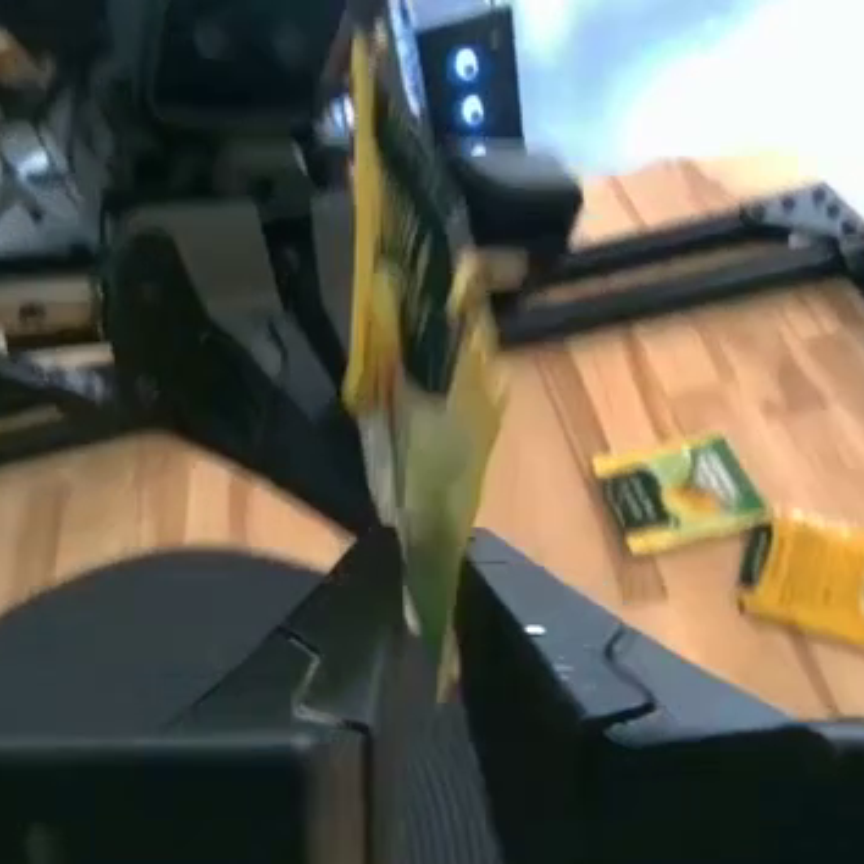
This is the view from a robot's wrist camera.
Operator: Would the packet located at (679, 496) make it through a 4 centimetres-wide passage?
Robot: no
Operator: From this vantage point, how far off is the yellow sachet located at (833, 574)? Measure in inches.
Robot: Maybe 14.8 inches.
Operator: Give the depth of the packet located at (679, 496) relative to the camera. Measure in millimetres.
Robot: It's about 428 millimetres away.
